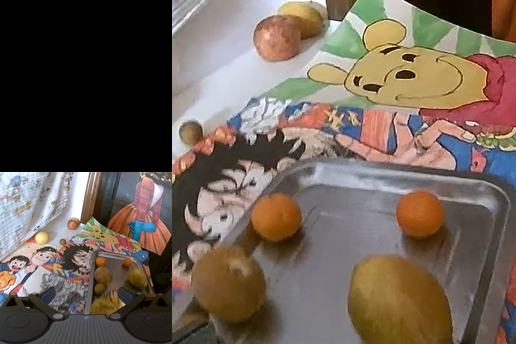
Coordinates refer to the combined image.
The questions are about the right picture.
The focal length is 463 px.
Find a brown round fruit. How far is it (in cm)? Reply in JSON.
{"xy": [228, 283], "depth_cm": 27.3}
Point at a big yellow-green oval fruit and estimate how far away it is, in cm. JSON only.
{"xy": [400, 314], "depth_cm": 22.9}
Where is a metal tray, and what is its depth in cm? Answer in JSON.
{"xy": [489, 222], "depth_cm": 32.2}
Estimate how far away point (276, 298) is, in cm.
30.4
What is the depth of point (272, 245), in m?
0.34
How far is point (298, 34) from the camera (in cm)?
58.1
